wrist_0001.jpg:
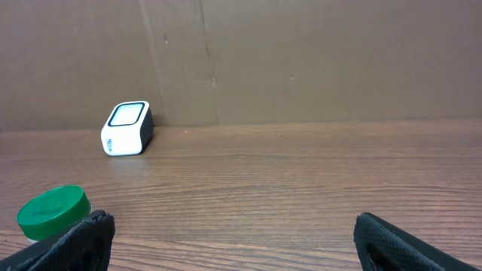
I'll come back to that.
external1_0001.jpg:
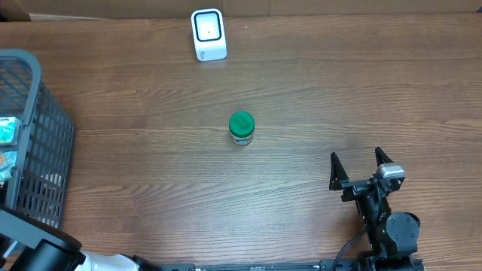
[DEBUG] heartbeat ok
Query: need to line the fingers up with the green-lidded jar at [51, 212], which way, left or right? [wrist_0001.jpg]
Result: Left.
